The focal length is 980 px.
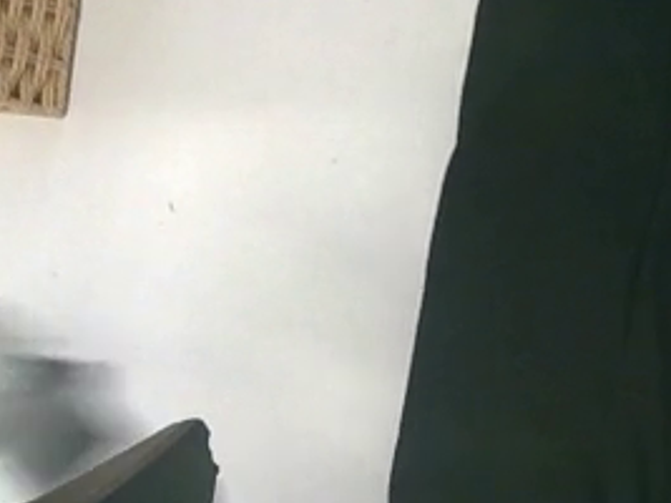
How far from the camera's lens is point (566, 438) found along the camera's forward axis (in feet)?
1.313

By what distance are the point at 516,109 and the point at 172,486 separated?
0.333 meters

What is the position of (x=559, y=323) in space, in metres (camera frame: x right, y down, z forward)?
(0.095, 0.030, 0.409)

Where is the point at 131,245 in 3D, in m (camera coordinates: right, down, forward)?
(-0.124, -0.003, 0.643)

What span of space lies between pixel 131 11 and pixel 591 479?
0.434 m

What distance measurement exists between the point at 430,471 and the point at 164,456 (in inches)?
13.14

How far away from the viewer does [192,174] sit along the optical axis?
23.88 inches

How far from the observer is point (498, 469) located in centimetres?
42.4

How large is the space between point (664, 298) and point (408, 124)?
170mm

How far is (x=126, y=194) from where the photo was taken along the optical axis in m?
0.651

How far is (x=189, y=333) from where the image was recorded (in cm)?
59.7

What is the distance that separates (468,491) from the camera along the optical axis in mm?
434

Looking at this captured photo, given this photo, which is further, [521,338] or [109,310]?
[109,310]

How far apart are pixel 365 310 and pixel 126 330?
0.200 meters

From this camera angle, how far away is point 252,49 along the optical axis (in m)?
0.578

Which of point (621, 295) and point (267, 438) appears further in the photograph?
point (267, 438)

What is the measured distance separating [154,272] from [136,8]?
17.0cm

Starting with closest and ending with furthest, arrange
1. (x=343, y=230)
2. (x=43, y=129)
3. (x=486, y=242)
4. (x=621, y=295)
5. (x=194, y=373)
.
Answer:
(x=621, y=295) < (x=486, y=242) < (x=343, y=230) < (x=194, y=373) < (x=43, y=129)

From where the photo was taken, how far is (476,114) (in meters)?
0.454

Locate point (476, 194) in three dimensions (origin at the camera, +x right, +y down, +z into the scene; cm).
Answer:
(6.5, -2.6, 44.8)

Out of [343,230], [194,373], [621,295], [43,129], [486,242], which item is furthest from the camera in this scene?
[43,129]

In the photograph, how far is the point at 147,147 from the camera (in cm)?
64.1

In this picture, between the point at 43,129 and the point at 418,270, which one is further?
the point at 43,129
